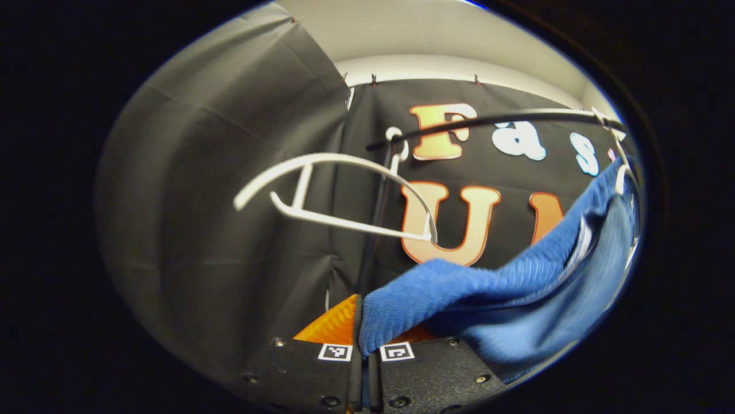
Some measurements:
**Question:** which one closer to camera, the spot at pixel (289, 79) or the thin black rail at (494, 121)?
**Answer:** The thin black rail at (494, 121)

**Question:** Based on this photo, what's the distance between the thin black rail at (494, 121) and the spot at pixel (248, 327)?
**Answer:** Roughly 0.770 metres

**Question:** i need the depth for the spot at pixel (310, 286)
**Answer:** Roughly 0.570 metres

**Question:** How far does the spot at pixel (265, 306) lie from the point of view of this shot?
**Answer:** Roughly 0.427 metres

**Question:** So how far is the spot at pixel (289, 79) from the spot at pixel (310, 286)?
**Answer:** Roughly 0.842 metres

